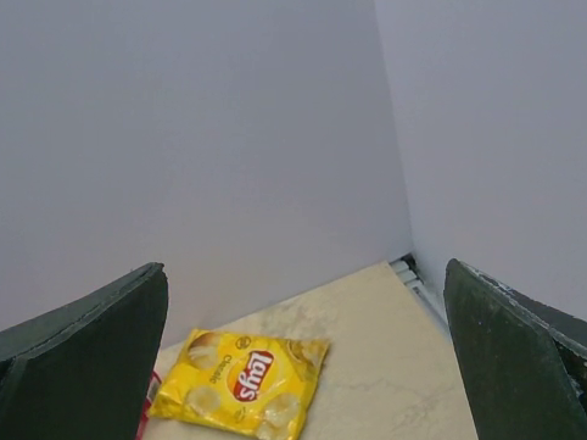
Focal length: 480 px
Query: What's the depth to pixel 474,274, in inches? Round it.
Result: 5
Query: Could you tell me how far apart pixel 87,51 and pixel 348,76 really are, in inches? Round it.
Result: 14
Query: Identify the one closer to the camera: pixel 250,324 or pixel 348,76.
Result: pixel 348,76
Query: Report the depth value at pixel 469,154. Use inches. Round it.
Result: 21
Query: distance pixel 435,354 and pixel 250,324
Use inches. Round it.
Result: 12
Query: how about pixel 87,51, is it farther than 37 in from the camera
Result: no
